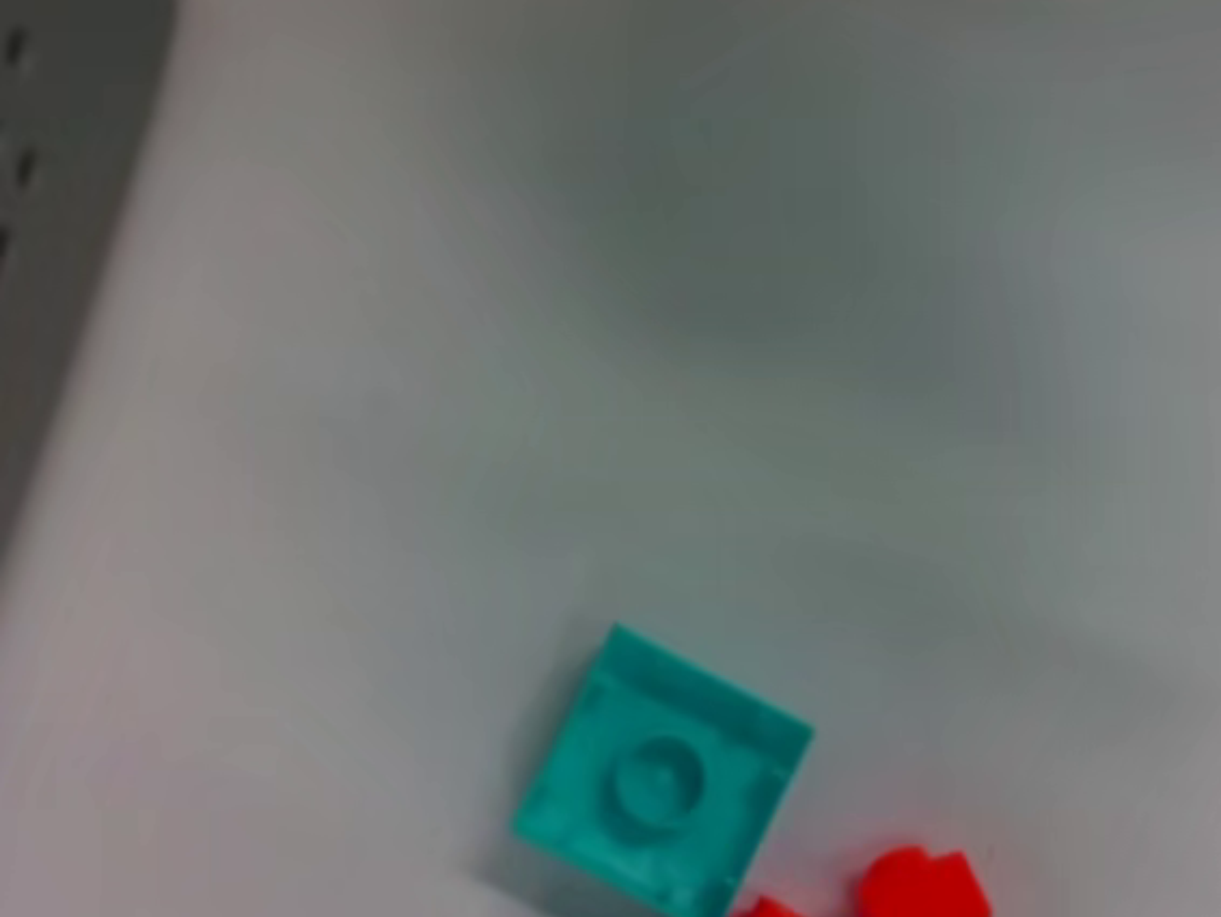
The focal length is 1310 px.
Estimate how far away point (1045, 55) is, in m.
0.215
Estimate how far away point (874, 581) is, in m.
0.199
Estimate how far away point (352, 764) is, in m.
0.191
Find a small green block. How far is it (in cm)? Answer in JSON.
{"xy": [659, 788], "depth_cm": 18.5}
